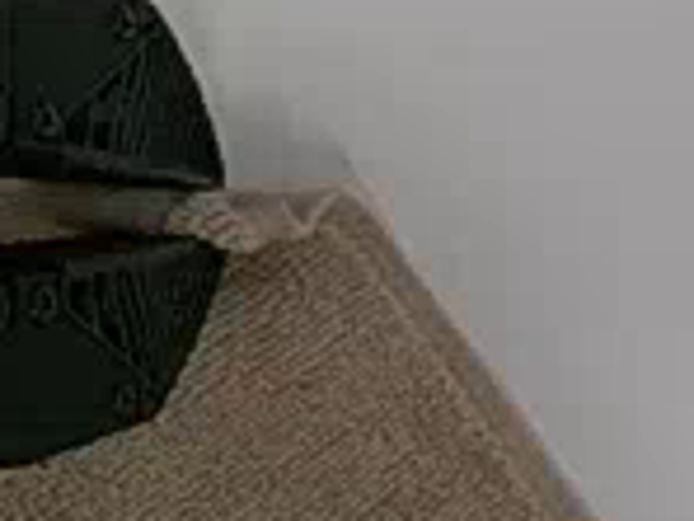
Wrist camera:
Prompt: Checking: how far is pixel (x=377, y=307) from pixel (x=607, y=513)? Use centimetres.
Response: around 7.4 centimetres

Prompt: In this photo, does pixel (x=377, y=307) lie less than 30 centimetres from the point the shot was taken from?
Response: yes

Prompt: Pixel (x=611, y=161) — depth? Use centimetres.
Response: around 23.5 centimetres

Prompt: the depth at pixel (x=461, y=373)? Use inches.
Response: around 8.9 inches

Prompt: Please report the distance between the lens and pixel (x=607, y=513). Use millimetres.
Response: around 234 millimetres

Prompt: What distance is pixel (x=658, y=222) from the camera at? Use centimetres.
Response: around 23.8 centimetres

